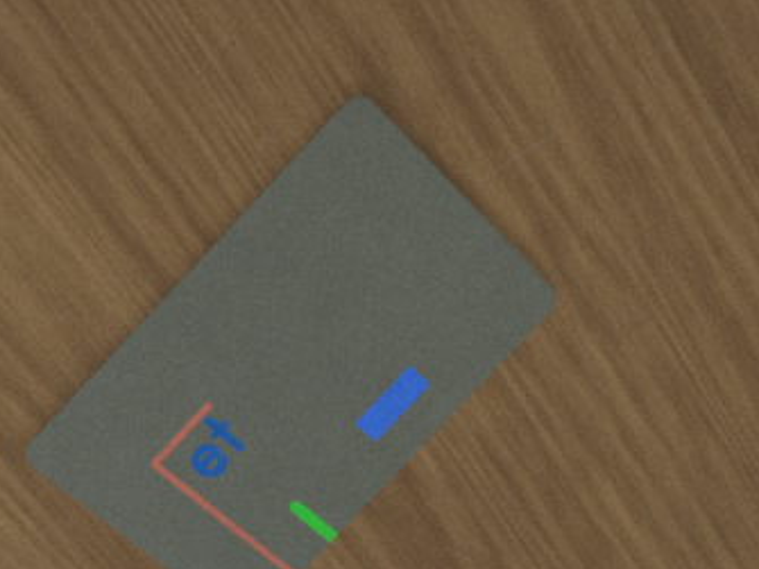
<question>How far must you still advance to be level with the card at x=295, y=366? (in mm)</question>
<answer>72 mm</answer>
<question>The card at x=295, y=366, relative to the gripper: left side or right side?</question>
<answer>Left</answer>
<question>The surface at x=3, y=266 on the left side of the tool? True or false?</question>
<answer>True</answer>
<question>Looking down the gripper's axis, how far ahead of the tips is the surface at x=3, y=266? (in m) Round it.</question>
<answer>0.07 m</answer>
